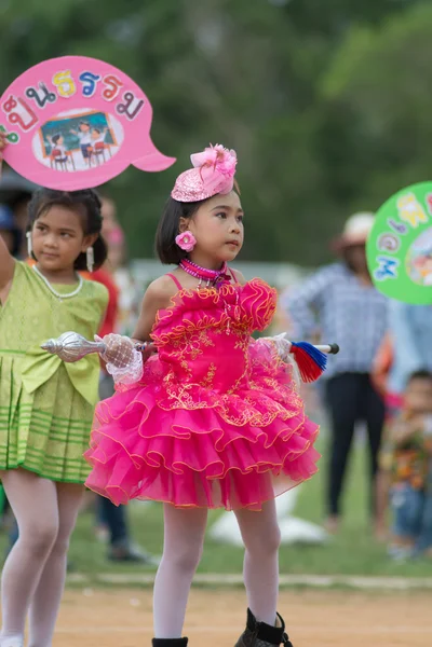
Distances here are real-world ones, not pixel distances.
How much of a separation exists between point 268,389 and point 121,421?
60 cm

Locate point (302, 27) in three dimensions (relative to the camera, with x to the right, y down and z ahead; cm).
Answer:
(248, -845, 7675)

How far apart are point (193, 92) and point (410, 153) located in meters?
7.82

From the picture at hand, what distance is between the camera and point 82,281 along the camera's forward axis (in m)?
10.5

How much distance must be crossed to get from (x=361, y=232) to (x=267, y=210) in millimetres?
50458

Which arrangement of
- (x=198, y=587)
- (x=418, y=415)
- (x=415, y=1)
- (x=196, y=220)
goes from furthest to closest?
(x=415, y=1), (x=418, y=415), (x=198, y=587), (x=196, y=220)

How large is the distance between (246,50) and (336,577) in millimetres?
57202

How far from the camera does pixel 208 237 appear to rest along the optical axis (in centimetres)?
945

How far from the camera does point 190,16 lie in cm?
7362

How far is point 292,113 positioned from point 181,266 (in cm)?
6422

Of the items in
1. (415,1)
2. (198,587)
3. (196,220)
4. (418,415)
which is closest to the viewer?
(196,220)

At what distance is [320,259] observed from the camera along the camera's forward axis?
2714 inches

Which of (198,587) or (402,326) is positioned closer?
(198,587)

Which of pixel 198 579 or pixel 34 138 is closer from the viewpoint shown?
pixel 34 138

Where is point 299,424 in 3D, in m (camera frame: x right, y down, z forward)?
(0.29, 0.35, 9.27)

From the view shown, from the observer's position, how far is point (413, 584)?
14937 millimetres

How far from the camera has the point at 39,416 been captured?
9.81 metres

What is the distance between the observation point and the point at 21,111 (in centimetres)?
1026

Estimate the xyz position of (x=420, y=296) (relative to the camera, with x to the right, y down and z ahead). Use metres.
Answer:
(0.87, -0.12, 11.47)

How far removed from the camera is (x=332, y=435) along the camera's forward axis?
62.7 ft

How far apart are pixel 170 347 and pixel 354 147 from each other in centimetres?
6107

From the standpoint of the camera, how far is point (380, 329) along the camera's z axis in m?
18.8

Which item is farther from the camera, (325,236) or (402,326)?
(325,236)
